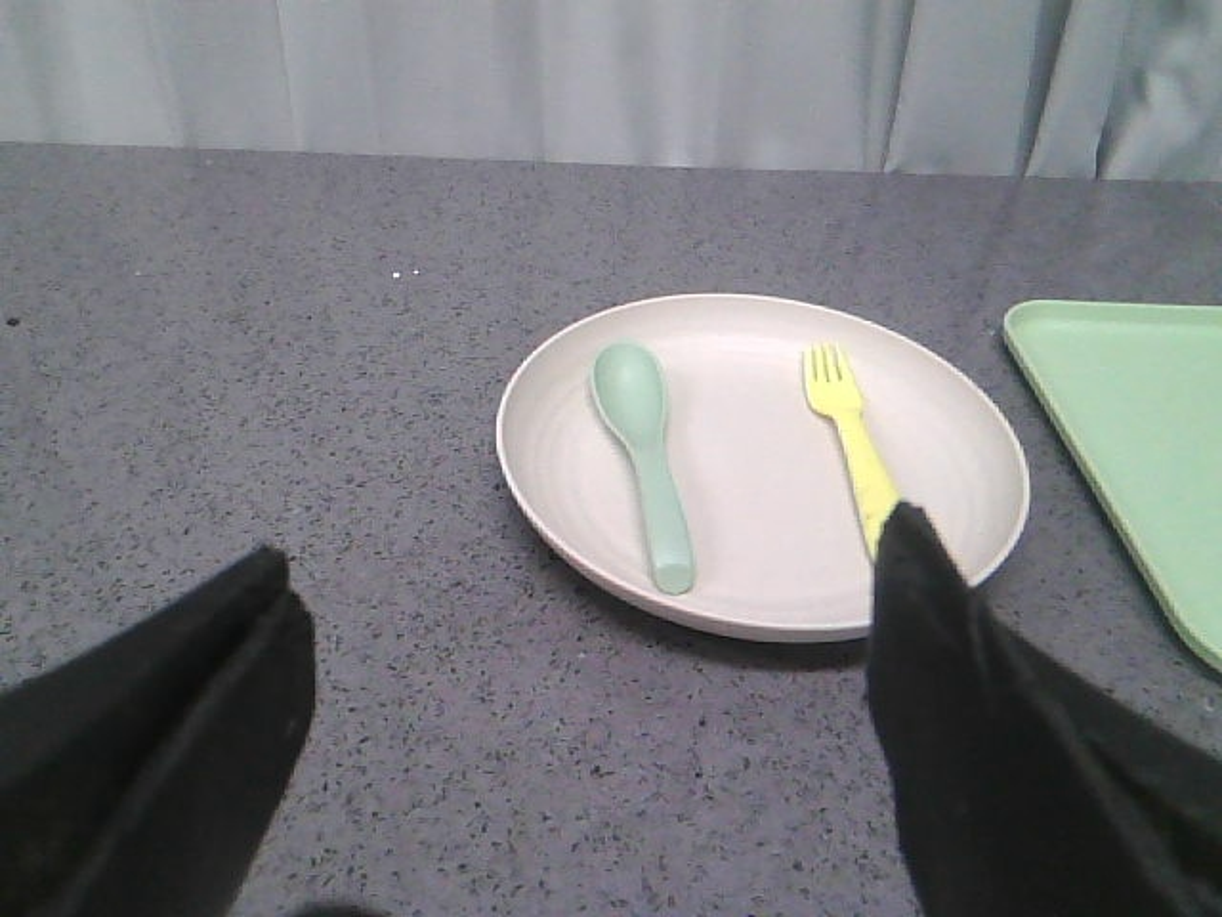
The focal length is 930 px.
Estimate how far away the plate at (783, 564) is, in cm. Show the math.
Real size ≈ 21.5 cm
Edge pixels: (503, 468), (1026, 468)
Size in the image = 1026 - 503 = 523 px
Distance = focal length * real size / size in the image = 930 * 21.5 / 523 = 38.2 cm
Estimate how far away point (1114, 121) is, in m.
0.70
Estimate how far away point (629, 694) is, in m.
0.33
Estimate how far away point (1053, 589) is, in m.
0.38
